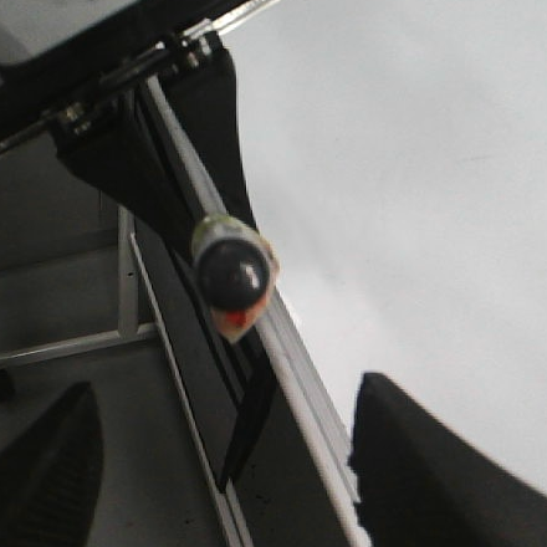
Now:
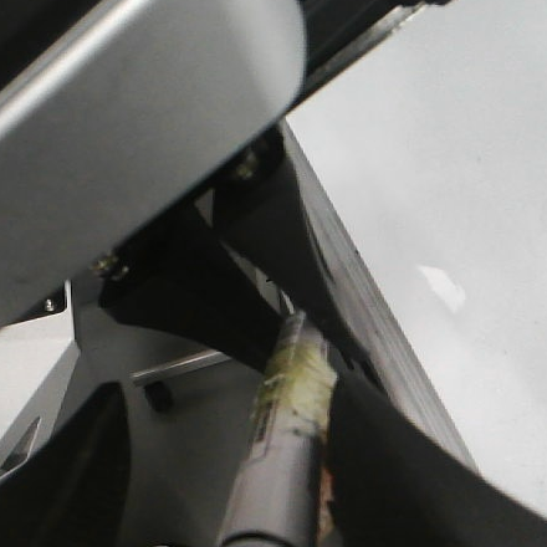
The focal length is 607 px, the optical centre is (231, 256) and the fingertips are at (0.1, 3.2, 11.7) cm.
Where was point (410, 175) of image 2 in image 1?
[282, 150]
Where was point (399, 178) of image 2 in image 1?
[273, 151]
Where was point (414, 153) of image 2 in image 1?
[287, 133]
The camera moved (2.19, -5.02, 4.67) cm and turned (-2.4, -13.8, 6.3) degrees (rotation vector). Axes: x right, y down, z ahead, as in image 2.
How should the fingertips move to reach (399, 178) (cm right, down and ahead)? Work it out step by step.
Match in image 1: (273, 151)
Lens distortion: small
With the camera's turn undone = (273, 151) rotated by (2.4, 13.8, -6.3) degrees = (412, 107)
Shift in y = 107 - 178 = -71 px
Pixels from centre = 107 - 256 = -149 px
Depth = (focal length · move down - pixels from centre · move ahead) / shift = (607 · (-5.02) - (-149) · 4.67) / (-71) = (-3047.14 - (-695.83)) / (-71) = -2351.31 / (-71) = 33.1 cm
Right of the camera = (x - centre x) · depth / focal length = (399 - 231) · 33.1 / 607 = 9.2 cm
Down from the camera = (y - centre y) · depth / focal length = (178 - 256) · 33.1 / 607 = -4.3 cm
From the fingertips = (right, down, depth) - fingertips = (9.2, -4.3, 33.1) - (0.1, 3.2, 11.7) = (9.1, -7.5, 21.4) cm
Between the fingers? no
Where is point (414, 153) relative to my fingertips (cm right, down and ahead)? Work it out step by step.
Match in image 1: (287, 133)
Lens distortion: small
With the camera's turn undone = (287, 133) rotated by (2.4, 13.8, -6.3) degrees = (425, 85)
Shift in y = 85 - 153 = -68 px
Pixels from centre = 85 - 256 = -171 px
Depth = (focal length · move down - pixels from centre · move ahead) / shift = (607 · (-5.02) - (-171) · 4.67) / (-68) = (-3047.14 - (-798.57)) / (-68) = -2248.57 / (-68) = 33.1 cm
Right of the camera = (x - centre x) · depth / focal length = (414 - 231) · 33.1 / 607 = 10.0 cm
Down from the camera = (y - centre y) · depth / focal length = (153 - 256) · 33.1 / 607 = -5.6 cm
From the fingertips = (right, down, depth) - fingertips = (10.0, -5.6, 33.1) - (0.1, 3.2, 11.7) = (9.9, -8.8, 21.4) cm
Between the fingers? no
